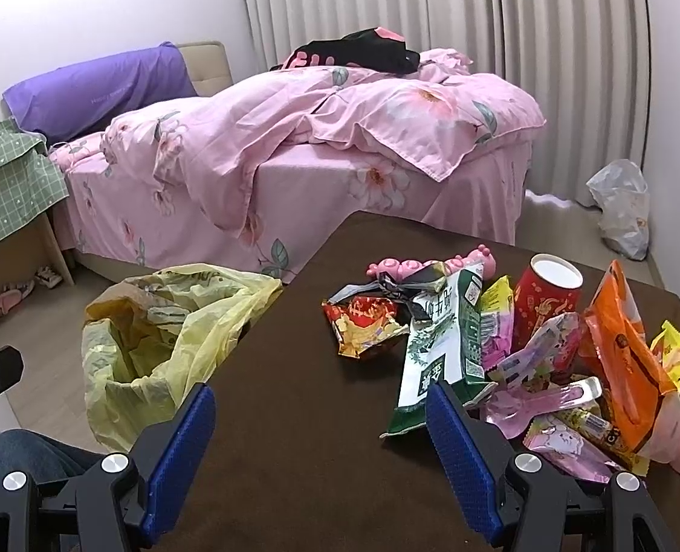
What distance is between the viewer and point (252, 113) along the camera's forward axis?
0.679m

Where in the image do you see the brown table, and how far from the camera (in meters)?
(294, 492), 0.210 meters

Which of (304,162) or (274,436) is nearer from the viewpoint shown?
(274,436)

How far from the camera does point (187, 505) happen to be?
0.636 ft

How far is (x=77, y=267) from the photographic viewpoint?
1630 millimetres

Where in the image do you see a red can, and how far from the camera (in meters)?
(549,299), 0.269 meters

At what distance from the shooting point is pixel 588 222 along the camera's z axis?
1.705m

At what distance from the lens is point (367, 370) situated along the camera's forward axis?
0.987 ft

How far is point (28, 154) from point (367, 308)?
1.643 meters

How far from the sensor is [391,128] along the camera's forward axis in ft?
1.698

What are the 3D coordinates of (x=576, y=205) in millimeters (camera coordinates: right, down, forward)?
(1431, -438, 1901)

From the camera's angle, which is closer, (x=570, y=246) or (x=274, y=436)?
(x=274, y=436)

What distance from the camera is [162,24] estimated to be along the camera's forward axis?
6.115 feet

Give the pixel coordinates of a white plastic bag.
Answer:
(621, 208)

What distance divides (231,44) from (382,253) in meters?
2.734

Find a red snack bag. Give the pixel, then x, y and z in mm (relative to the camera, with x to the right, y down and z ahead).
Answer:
(361, 324), at (19, 41, 319)

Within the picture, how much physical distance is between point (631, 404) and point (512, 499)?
0.705 feet

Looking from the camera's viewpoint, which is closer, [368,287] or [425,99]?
[368,287]

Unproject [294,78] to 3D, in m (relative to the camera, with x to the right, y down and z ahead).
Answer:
(-0.091, -0.423, 0.716)

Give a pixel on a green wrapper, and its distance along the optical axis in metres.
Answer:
(440, 353), 0.255 metres

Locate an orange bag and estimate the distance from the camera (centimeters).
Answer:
(628, 360), 19.8 centimeters

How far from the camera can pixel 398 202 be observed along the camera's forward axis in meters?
0.571

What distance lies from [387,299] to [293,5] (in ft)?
8.894
